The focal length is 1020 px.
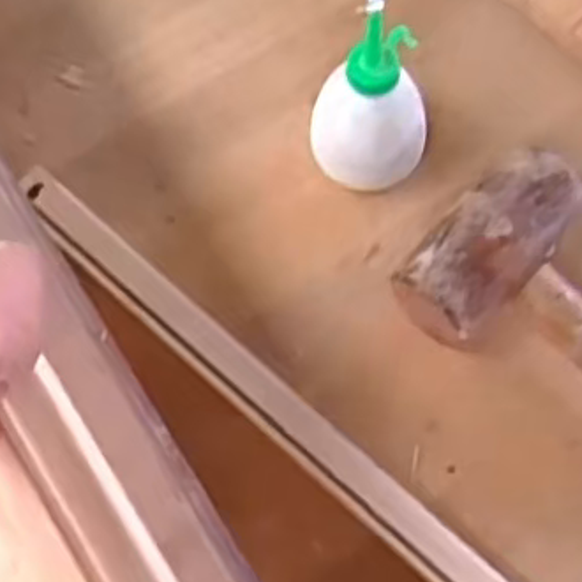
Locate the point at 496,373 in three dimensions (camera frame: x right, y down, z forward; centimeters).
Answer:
(11.1, 4.4, 54.7)

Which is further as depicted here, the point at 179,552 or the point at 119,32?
the point at 119,32

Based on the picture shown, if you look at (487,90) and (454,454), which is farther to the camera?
(487,90)

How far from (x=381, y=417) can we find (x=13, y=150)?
256mm

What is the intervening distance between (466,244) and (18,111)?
0.269 metres

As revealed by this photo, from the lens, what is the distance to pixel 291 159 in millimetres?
586

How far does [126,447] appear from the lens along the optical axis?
1.530 ft

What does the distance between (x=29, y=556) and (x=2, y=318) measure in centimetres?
13.4

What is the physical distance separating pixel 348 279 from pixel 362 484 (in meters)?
0.119

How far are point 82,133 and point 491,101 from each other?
23.9cm

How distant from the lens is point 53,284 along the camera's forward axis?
0.493m

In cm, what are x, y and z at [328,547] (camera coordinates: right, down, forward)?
(2.0, 13.3, 53.0)

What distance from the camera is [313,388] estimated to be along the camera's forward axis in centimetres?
55.7

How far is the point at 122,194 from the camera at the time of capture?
0.584m

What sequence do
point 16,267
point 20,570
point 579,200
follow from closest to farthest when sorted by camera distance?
1. point 16,267
2. point 20,570
3. point 579,200

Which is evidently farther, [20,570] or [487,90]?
[487,90]

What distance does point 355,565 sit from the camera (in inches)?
20.69

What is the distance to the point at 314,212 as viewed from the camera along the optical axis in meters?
0.582

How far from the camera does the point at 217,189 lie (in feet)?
1.917

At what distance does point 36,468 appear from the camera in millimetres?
375

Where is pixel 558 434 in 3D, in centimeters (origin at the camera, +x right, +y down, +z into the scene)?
(14.4, 7.8, 54.7)

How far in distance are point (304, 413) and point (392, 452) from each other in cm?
5.4

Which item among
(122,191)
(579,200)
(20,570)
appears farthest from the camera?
(122,191)
